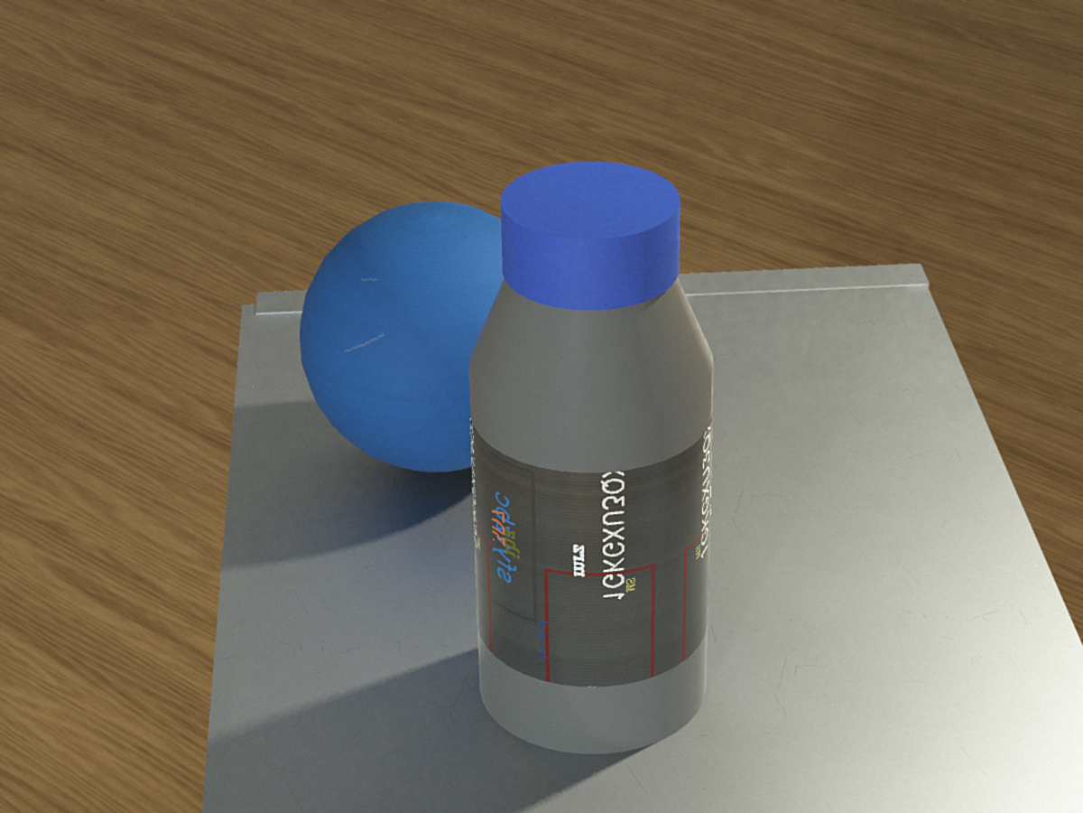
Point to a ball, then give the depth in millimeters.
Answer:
[402, 331], 499 millimeters

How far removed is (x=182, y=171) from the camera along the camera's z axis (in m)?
1.915

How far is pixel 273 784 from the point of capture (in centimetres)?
44.4

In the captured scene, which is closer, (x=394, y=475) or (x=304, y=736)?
(x=304, y=736)

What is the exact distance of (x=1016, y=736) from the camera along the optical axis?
453 millimetres

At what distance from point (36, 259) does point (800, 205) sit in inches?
21.96

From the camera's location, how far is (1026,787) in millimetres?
440

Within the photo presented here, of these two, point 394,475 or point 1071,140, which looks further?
point 1071,140

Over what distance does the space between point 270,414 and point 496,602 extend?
12.8 cm

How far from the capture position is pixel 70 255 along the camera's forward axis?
5.887ft

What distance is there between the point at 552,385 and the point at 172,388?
1234 millimetres

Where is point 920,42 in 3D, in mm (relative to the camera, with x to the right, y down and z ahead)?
(321, -308, 2117)

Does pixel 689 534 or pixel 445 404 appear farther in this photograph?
pixel 445 404

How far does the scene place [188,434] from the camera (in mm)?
1575

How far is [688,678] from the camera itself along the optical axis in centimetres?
45.2

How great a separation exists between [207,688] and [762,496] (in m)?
0.862

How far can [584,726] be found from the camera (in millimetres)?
447

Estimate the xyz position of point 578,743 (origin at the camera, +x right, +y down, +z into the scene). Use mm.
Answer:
(7, 61, 449)
